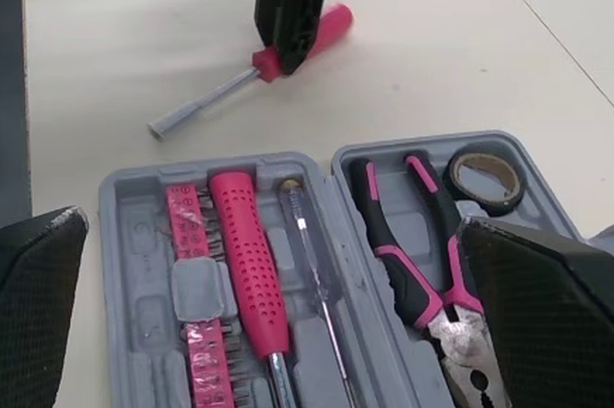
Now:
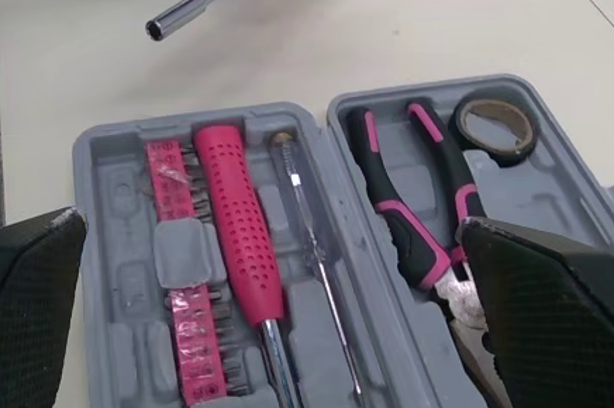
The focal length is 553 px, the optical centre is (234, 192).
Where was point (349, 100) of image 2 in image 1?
[352, 151]
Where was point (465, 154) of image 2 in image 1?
[457, 203]
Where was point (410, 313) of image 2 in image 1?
[405, 350]
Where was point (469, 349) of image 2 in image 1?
[459, 385]
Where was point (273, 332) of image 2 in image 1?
[280, 364]
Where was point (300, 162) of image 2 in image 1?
[306, 207]
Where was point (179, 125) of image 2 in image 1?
[196, 171]
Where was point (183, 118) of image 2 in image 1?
[200, 164]
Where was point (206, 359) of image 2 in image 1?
[218, 387]
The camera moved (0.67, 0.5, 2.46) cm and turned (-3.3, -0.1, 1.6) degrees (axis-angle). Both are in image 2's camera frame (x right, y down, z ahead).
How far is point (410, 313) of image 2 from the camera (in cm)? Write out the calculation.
In image 1: (405, 350)
Lens distortion: small
With the camera's turn undone = (405, 350) rotated by (3.3, 0.1, -1.6) degrees = (407, 311)
Disparity in x = 407 − 410 = -3 px, too small to triangulate
Estimated depth ≈ 22.7 cm
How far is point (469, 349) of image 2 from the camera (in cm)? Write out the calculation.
In image 1: (459, 385)
Lens distortion: small
With the camera's turn undone = (459, 385) rotated by (3.3, 0.1, -1.6) degrees = (461, 344)
Disparity in x = 461 − 469 = -8 px, too small to triangulate
Estimated depth ≈ 22.2 cm
